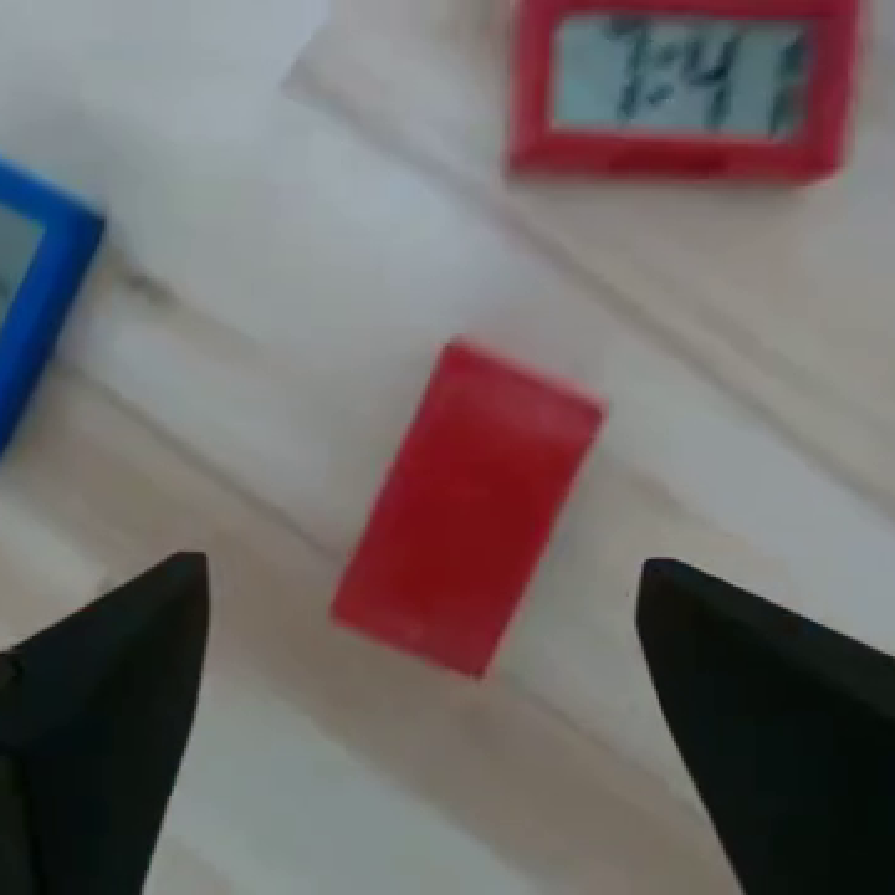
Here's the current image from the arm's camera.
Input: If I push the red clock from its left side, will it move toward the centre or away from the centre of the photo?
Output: away from the centre
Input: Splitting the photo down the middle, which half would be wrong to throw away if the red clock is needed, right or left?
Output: right
